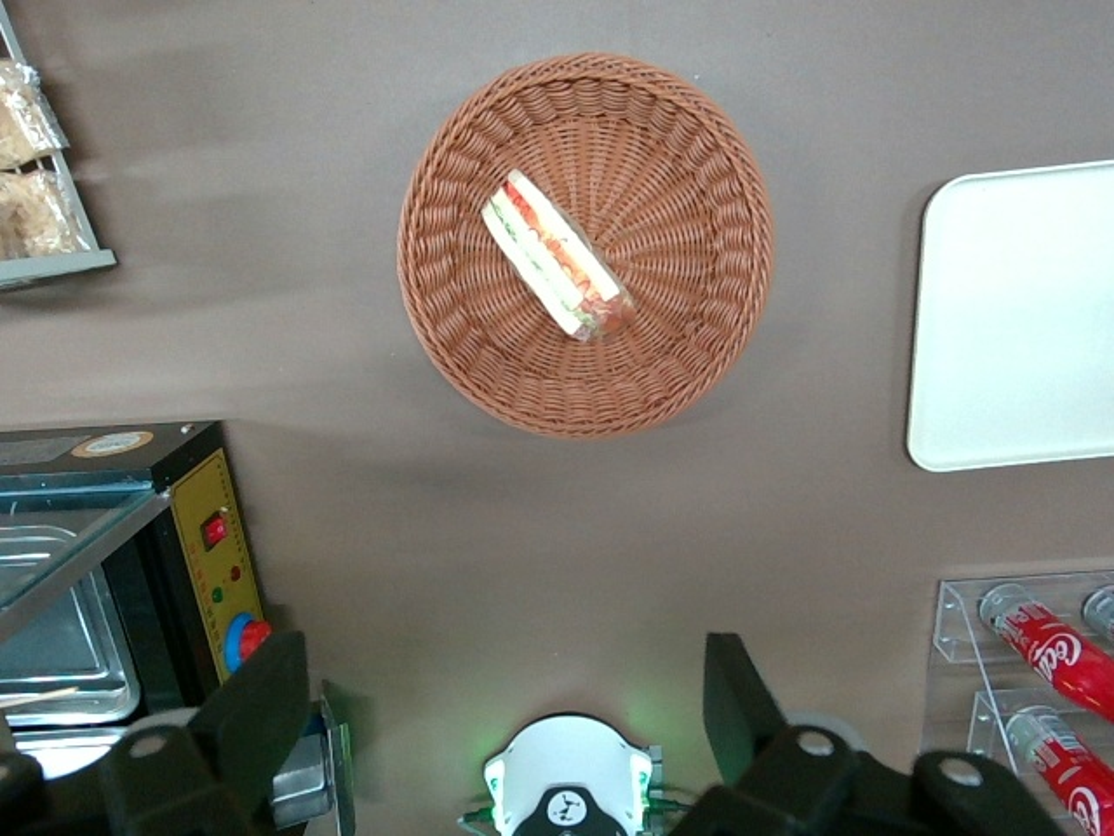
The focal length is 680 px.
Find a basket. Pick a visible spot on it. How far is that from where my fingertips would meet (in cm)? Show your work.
Where the fingertips would meet: pixel (511, 643), depth ≈ 16.3 cm
Basket: pixel (617, 138), depth ≈ 53.5 cm
Ahead = object depth - fingertip depth = 53.5 - 16.3 = 37.2 cm
Right of the fingertips ≈ 5.6 cm
Down from the fingertips ≈ -28.2 cm
Straight-line distance = √(ahead² + right² + down²) = √(37.2² + 5.6² + (-28.2)²) = 47.0 cm
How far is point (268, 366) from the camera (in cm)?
61.5
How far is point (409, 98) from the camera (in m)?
0.541
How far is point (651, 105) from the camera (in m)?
0.503
